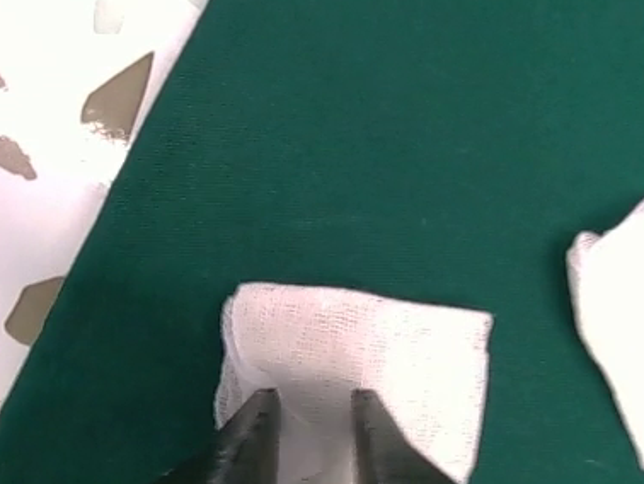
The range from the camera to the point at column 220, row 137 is 0.15 meters.
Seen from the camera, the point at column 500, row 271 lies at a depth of 0.16 meters.
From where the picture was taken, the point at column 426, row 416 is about 0.15 meters away.
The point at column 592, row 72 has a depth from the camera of 0.17 meters.
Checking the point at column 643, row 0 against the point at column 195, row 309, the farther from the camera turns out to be the point at column 643, row 0.
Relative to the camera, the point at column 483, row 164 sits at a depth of 0.16 meters.
